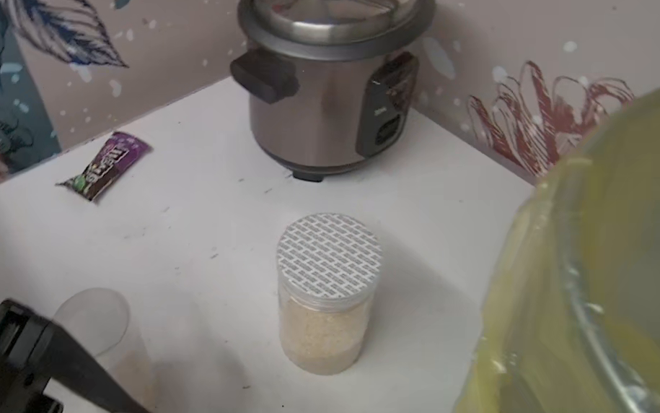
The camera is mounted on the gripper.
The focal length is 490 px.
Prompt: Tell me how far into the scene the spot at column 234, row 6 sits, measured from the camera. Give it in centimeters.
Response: I'd say 82.3 cm.

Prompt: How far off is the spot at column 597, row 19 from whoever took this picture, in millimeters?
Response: That's 607 mm.

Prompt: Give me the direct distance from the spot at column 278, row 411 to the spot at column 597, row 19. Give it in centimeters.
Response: I get 49.3 cm.

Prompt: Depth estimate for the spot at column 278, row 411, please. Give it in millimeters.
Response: Maybe 429 mm.

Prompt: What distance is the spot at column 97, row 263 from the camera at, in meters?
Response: Somewhere near 0.519 m.

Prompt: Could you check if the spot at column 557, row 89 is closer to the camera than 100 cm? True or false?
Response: true

